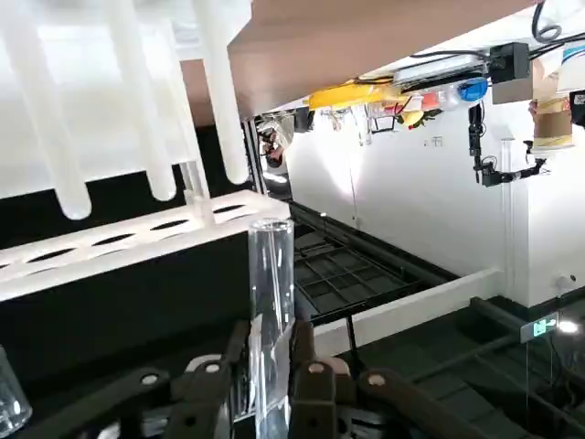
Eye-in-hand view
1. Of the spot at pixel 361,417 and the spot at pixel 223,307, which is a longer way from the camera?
The spot at pixel 223,307
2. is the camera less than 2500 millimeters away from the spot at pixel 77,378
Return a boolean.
True
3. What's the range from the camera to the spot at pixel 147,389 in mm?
Around 99 millimeters
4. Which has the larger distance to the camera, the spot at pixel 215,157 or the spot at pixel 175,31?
The spot at pixel 215,157
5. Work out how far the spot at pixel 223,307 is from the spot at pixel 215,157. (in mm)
Around 582 millimeters
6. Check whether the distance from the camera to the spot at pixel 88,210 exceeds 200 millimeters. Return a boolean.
False
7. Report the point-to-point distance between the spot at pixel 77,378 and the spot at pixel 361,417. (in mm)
Around 1516 millimeters
